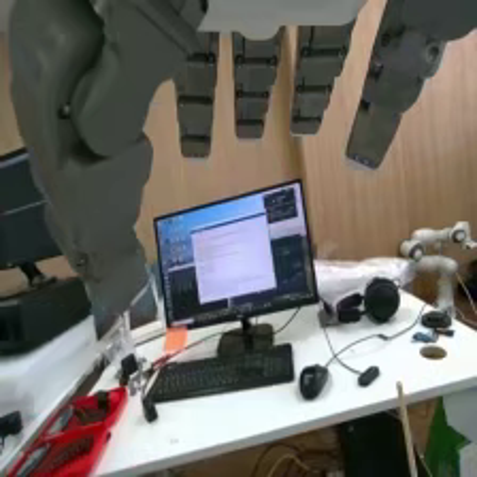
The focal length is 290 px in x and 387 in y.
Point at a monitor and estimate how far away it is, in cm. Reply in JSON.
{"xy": [250, 256], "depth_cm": 101.2}
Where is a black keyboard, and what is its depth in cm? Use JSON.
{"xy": [175, 382], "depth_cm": 88.5}
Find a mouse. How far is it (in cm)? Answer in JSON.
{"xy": [314, 380], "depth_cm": 72.2}
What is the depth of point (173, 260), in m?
1.051
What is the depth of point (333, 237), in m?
2.479
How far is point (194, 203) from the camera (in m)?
2.698
